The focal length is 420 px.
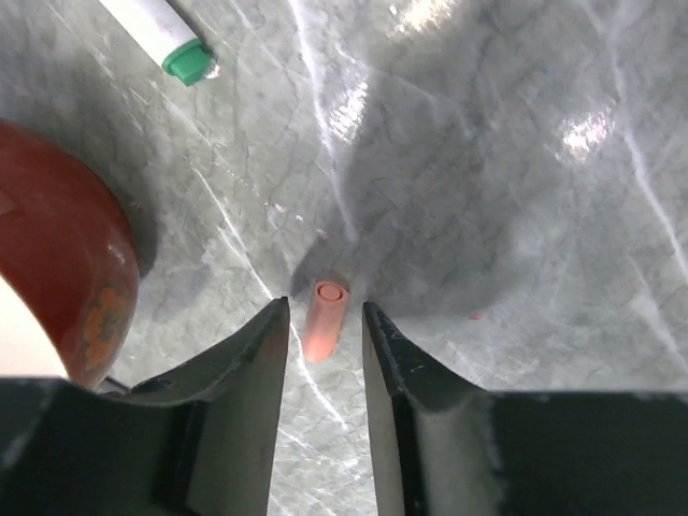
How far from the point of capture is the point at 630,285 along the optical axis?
118 millimetres

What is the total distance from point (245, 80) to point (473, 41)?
0.201 ft

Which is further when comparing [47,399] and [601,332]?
[601,332]

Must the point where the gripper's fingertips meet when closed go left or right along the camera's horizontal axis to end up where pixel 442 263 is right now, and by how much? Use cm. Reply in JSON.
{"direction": "right", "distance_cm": 3.7}

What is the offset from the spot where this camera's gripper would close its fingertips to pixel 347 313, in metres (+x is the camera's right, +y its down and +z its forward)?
(0.008, 0.002, 0.006)

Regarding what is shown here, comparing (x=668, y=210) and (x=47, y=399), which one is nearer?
(x=47, y=399)

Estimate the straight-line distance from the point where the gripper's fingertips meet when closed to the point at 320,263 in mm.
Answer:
17

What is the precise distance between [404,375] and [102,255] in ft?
0.333

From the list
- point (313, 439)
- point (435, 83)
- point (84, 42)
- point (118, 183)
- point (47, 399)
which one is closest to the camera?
point (47, 399)

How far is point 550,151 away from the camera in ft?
0.344

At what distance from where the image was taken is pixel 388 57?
0.104 m

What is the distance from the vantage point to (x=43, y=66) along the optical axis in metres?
0.134

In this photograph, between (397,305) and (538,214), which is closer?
(538,214)

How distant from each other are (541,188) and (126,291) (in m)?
0.131

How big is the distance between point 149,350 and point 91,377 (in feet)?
0.290

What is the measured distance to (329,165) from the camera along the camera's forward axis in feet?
0.409

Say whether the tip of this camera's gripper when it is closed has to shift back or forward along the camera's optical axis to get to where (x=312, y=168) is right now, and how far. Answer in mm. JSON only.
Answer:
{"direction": "back", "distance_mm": 22}

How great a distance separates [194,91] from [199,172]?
0.026 m

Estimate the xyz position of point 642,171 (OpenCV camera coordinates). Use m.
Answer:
(0.073, -0.022, 0.101)

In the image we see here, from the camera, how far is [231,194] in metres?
0.141

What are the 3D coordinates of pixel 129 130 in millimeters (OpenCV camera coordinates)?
(-71, -43, 139)

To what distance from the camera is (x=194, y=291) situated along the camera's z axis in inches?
6.85

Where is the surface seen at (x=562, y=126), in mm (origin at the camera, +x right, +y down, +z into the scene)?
(53, -33, 101)

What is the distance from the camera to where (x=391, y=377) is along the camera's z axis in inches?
3.19

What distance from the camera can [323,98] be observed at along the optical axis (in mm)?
114

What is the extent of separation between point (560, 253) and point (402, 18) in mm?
76

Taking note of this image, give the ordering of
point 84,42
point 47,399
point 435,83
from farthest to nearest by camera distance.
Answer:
point 84,42
point 435,83
point 47,399
